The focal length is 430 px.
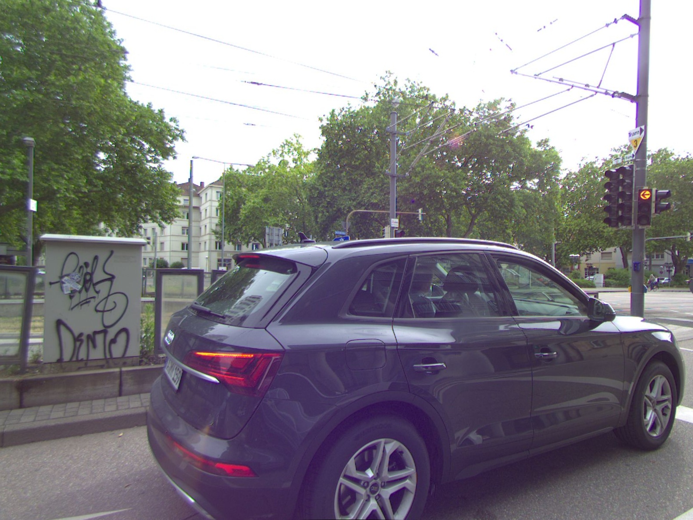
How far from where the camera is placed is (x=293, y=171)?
169 ft

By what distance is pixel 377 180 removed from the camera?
4303 cm

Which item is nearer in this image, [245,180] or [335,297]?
[335,297]

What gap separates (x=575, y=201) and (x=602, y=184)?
74.2 meters

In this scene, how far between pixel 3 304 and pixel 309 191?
1393 inches

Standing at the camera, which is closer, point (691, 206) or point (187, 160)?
point (187, 160)

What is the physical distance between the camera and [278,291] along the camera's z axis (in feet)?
7.09

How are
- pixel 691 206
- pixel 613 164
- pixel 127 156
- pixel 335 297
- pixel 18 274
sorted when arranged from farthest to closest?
pixel 691 206 → pixel 127 156 → pixel 613 164 → pixel 18 274 → pixel 335 297

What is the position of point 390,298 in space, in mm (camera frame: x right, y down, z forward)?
(248, 209, 2388)

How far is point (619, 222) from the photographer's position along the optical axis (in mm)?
9851

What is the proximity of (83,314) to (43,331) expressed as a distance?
1.10 feet

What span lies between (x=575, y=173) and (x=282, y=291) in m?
82.8

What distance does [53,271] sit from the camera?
4018 mm

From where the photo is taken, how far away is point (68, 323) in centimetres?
405

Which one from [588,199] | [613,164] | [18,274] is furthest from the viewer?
[588,199]

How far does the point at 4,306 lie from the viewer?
10.7 m

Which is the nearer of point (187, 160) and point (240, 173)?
point (187, 160)

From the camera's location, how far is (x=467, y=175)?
36.3m

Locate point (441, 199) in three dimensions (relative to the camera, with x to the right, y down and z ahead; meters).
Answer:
(9.68, -5.94, 43.38)

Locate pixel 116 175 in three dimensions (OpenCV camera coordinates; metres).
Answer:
(-17.22, -6.09, 32.29)

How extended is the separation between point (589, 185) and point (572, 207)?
5.89 meters

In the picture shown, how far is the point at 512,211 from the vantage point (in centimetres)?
3652

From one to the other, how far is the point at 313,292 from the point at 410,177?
1436 inches
